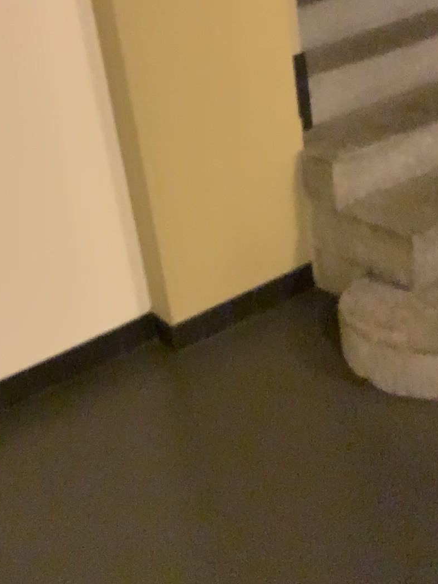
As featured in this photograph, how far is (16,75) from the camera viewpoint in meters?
2.24

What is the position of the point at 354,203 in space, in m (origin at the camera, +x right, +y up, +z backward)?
(0.39, 0.26, -2.61)

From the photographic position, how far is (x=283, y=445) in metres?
2.24

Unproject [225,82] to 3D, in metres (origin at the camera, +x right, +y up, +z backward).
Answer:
(0.02, 0.58, -2.46)

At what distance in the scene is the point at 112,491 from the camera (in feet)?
7.15

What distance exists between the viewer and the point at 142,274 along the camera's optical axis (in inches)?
104

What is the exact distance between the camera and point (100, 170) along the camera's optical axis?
246 centimetres

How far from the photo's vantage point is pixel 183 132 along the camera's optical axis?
8.02 ft

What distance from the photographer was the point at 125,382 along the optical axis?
8.48ft

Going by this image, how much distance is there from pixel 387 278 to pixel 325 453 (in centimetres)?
58

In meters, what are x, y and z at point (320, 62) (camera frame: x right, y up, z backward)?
(0.36, 0.80, -3.07)

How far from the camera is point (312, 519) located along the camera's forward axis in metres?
2.00

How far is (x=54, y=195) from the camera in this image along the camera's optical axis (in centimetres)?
241

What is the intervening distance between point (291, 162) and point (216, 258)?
0.36 metres
